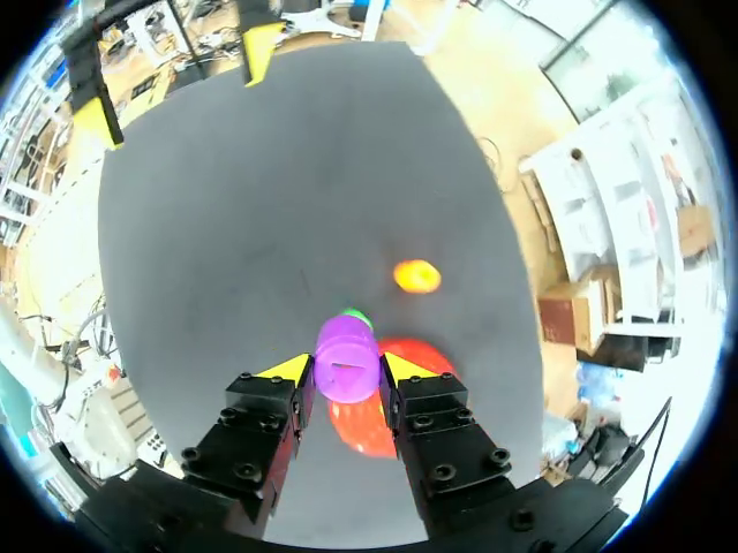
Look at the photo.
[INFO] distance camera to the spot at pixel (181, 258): 27.0 cm
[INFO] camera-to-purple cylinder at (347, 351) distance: 11.6 cm
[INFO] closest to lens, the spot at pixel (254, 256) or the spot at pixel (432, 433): the spot at pixel (432, 433)
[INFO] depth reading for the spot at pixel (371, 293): 30.0 cm
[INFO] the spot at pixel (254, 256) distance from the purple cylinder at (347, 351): 21.4 cm
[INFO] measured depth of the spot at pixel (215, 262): 27.6 cm
